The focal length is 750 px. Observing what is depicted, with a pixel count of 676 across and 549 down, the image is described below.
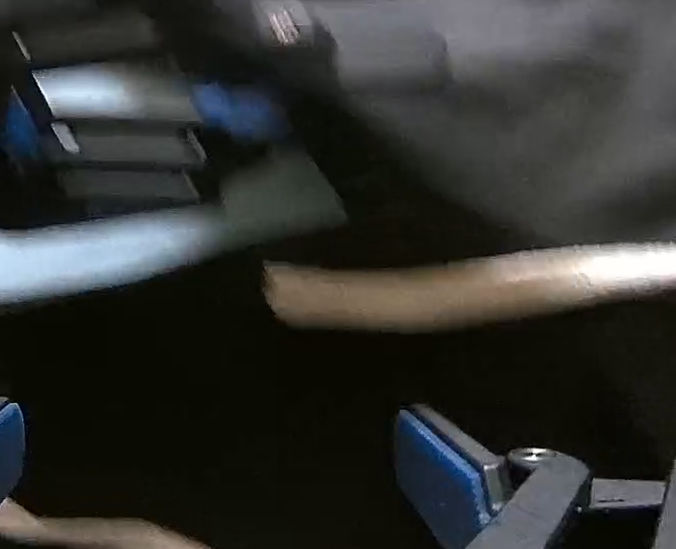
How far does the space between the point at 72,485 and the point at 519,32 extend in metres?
0.231

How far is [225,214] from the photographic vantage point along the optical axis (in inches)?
8.70

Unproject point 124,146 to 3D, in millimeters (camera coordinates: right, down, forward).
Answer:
(-62, -38, 213)

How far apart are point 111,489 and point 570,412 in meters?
0.122

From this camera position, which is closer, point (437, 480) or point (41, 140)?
point (437, 480)

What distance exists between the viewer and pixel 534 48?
0.272m

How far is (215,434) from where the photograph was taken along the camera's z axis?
0.194m

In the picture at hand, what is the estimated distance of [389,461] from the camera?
176 mm

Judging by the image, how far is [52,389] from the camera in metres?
0.214

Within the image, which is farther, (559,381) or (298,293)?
(298,293)

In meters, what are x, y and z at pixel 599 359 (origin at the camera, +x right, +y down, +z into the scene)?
(0.062, 0.020, 0.168)

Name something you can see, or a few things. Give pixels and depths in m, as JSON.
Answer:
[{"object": "pale drawstring", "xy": [592, 286], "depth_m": 0.175}]

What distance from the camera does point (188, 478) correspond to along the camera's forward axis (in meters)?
0.190

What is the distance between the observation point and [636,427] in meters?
0.158

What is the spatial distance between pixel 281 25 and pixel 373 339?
0.266 feet

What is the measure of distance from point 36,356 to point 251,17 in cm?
12.6

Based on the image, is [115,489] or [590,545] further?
[115,489]

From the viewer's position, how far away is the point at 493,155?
23.7cm
